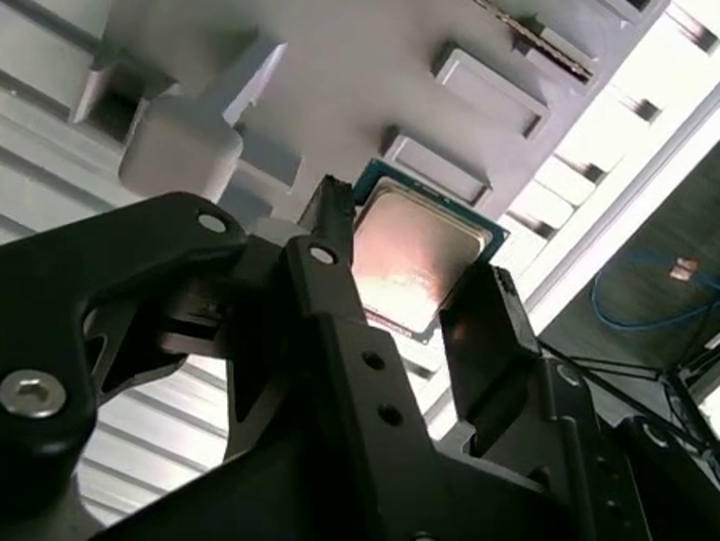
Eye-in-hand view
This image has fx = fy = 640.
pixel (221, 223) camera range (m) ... 0.111
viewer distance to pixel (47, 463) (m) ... 0.061
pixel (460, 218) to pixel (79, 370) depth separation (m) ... 0.077
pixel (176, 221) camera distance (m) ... 0.104
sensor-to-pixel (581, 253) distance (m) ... 0.360
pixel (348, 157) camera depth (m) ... 0.329
